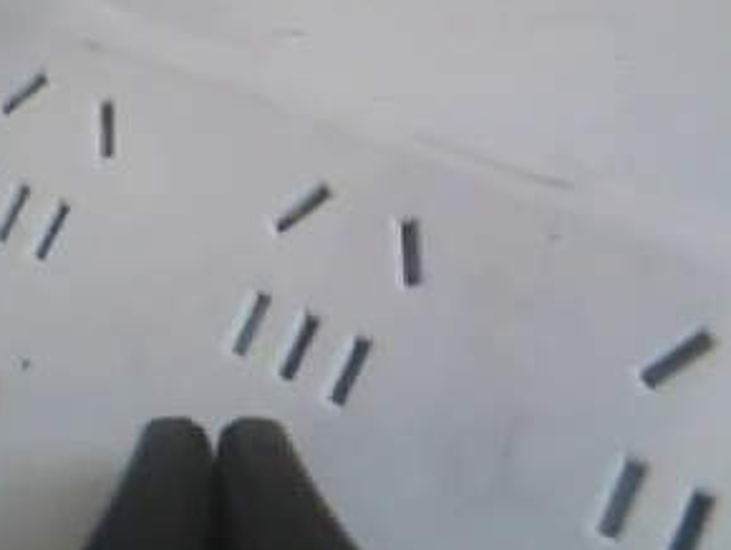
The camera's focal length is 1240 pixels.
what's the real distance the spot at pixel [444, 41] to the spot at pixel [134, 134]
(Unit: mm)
55

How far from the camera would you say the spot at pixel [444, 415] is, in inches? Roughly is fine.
5

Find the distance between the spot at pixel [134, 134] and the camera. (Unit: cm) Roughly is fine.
14

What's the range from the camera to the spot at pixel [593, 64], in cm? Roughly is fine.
17

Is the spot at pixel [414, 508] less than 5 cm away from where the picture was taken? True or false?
false

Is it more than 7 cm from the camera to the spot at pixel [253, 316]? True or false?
true

